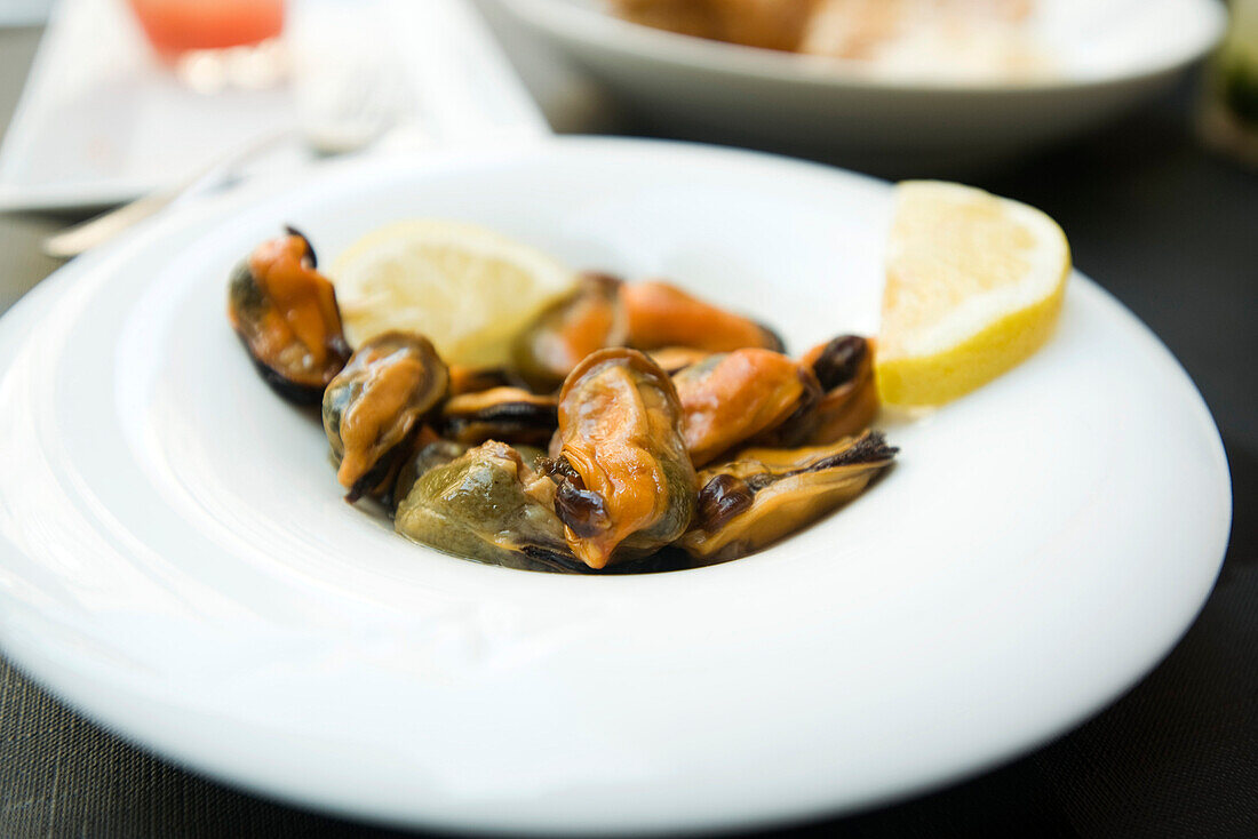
### distance from camera to the cooked mussel near (621, 460) in cm?
around 25.0 centimetres

### please estimate depth for the lemon wedge near (447, 287)
Give it in cm.
around 31.3 centimetres

### how much behind the point at (685, 662) is the point at (276, 416)
Give it in cm.
around 6.9 centimetres

### depth of the point at (2, 409)
Give it in cm.
around 25.2 centimetres

